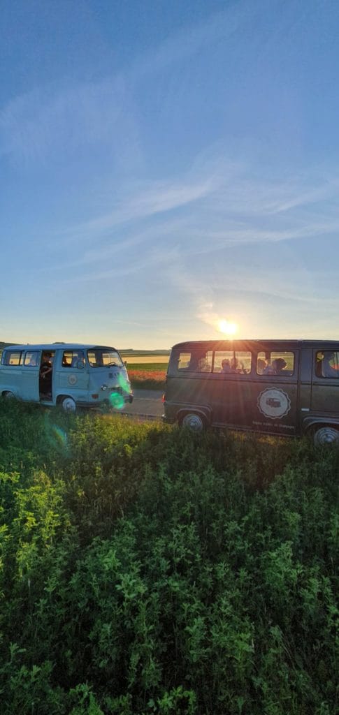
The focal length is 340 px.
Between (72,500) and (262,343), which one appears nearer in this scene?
(72,500)

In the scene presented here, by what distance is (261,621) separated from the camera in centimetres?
326

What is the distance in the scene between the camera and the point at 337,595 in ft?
11.9

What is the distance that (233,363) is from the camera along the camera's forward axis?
9070 millimetres

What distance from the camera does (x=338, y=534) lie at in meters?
4.28

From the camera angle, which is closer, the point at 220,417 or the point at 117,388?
the point at 220,417

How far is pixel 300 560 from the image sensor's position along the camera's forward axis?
4137 millimetres

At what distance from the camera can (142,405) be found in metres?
16.7

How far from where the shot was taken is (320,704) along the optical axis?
104 inches

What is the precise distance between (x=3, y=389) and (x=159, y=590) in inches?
557

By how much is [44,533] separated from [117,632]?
5.51ft

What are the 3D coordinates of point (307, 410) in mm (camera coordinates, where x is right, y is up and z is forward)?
(3224, -1229, 7906)

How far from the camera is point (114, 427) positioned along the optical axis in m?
9.34

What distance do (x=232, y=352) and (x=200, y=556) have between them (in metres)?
5.75

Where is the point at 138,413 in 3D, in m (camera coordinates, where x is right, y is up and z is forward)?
(-1.28, -2.35, 14.16)

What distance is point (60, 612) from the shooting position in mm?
3307

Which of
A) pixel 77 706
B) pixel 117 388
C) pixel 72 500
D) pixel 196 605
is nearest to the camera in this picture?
pixel 77 706

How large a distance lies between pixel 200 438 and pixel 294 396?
8.03 ft

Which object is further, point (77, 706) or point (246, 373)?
point (246, 373)

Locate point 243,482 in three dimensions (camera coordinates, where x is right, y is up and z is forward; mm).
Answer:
(1279, -2166, 5859)

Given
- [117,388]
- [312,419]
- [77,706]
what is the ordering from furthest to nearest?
[117,388], [312,419], [77,706]

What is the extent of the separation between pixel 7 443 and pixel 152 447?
391 cm

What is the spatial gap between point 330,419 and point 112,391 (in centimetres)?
785
